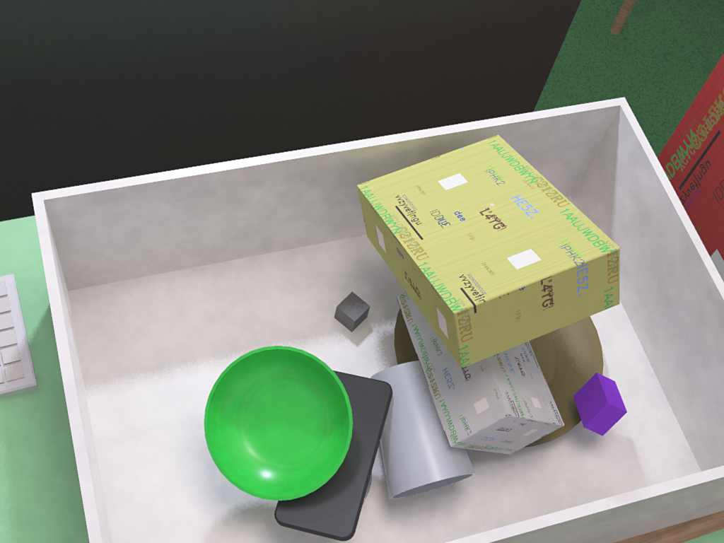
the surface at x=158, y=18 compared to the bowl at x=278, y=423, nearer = the bowl at x=278, y=423
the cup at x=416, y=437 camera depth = 0.894 m
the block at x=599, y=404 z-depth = 0.952 m
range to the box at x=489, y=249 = 0.837 m
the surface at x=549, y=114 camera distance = 1.001 m
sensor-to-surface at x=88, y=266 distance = 0.988 m
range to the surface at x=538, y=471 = 0.981 m
